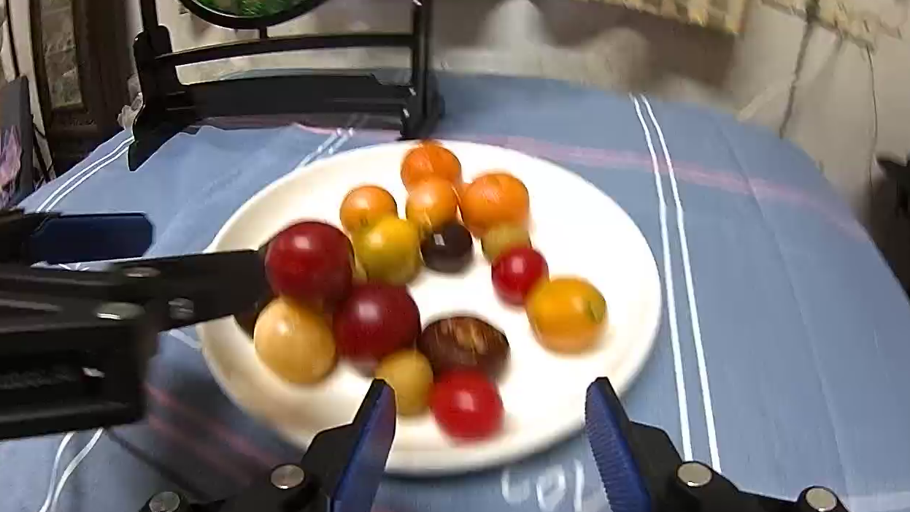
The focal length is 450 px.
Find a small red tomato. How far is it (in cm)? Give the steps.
Location: (464, 399)
Edge pixels: (429, 404), (502, 404)
Size in the image = 502 - 429 = 73 px
True size ≈ 2.9 cm
Depth = focal length * true size / size in the image = 450 * 2.9 / 73 = 17.9 cm
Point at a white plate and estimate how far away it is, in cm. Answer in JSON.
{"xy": [581, 231], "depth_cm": 28.3}
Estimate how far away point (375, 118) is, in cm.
45.6
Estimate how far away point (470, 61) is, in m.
0.990
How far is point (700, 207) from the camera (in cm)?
32.1
